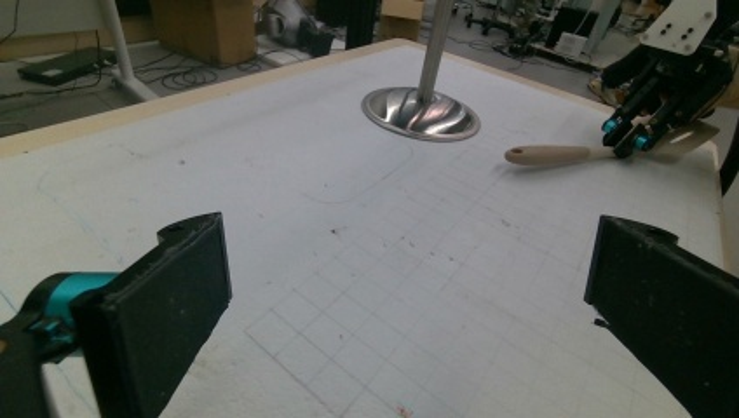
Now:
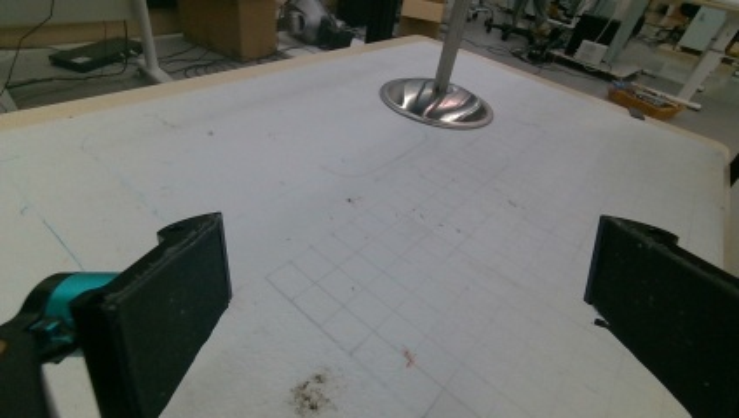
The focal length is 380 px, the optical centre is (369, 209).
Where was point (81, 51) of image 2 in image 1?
[51, 63]
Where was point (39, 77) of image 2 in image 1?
[8, 92]
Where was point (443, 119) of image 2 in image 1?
[428, 131]
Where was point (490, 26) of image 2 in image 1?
[470, 22]
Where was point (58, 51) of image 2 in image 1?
[28, 64]
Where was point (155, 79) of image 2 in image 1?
[132, 90]
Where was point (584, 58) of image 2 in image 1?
[565, 50]
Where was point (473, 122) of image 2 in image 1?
[459, 133]
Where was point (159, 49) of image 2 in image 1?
[134, 58]
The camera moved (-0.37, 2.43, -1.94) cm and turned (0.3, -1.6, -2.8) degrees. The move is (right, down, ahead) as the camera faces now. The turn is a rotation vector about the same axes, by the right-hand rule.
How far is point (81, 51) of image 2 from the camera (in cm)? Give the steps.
Match in image 1: (51, 63)
Lens distortion: small
Corrected for the turn = (51, 63) rotated by (-0.3, 1.6, 2.8) degrees = (76, 54)
Shift in x = 76 - 81 = -5 px, too small to triangulate
Depth ~ 187.0 cm
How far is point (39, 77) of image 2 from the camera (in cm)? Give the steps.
Match in image 1: (8, 92)
Lens distortion: small
Corrected for the turn = (8, 92) rotated by (-0.3, 1.6, 2.8) degrees = (34, 80)
Shift in x = 34 - 39 = -5 px, too small to triangulate
Depth ~ 172.0 cm
